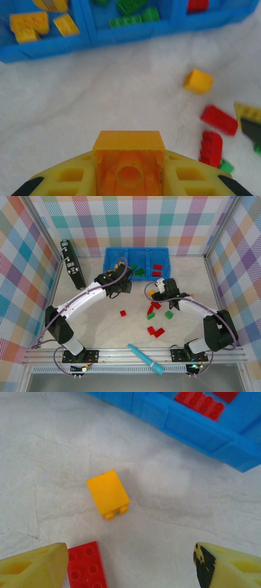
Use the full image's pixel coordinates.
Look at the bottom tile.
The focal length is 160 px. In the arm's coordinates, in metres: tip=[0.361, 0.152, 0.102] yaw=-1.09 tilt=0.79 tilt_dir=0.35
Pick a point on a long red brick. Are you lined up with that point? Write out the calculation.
Long red brick: at (85, 565)
Spot straight below the gripper: (120, 547)
Offset right in the image ~ -0.034 m
Offset up in the image ~ -0.015 m
Image right, in the arm's axes = (cos(yaw), sin(yaw)) = (cos(-1.09), sin(-1.09)) = (0.462, -0.887)
Image up, in the arm's axes = (-sin(yaw), cos(yaw)) = (0.887, 0.462)
Move = offset right * image right + offset up * image up = -0.034 * (0.462, -0.887) + (-0.015) * (0.887, 0.462) = (-0.029, 0.023) m
Target = tip + move = (0.361, 0.152) + (-0.029, 0.023) = (0.332, 0.175) m
Length of the move = sqrt((-0.029)**2 + 0.023**2) = 0.037 m
Lined up (within 0.02 m)? 0.037 >= 0.02, so no
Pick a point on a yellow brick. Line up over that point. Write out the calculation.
Yellow brick: at (108, 492)
Spot straight below the gripper: (120, 547)
Offset right in the image ~ -0.015 m
Offset up in the image ~ 0.052 m
Image right, in the arm's axes = (cos(yaw), sin(yaw)) = (cos(-1.09), sin(-1.09)) = (0.462, -0.887)
Image up, in the arm's axes = (-sin(yaw), cos(yaw)) = (0.887, 0.462)
Move = offset right * image right + offset up * image up = -0.015 * (0.462, -0.887) + 0.052 * (0.887, 0.462) = (0.039, 0.037) m
Target = tip + move = (0.361, 0.152) + (0.039, 0.037) = (0.400, 0.189) m
Length of the move = sqrt(0.039**2 + 0.037**2) = 0.054 m
Lined up to begin with (within 0.02 m)? 0.054 >= 0.02, so no
